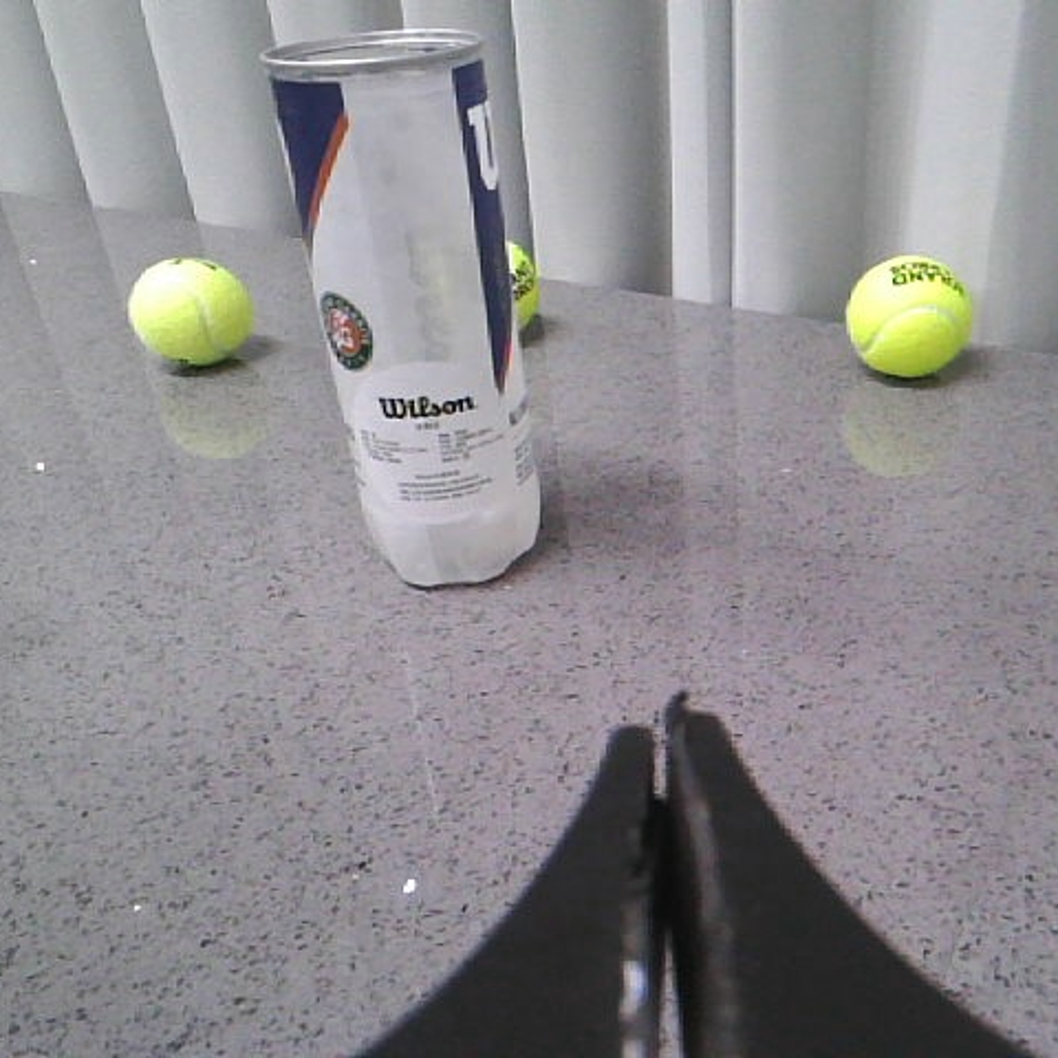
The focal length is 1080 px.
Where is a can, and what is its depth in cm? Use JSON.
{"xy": [382, 111], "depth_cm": 34.8}
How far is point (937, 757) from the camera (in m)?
0.362
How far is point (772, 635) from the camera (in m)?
0.423
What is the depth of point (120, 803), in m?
0.357
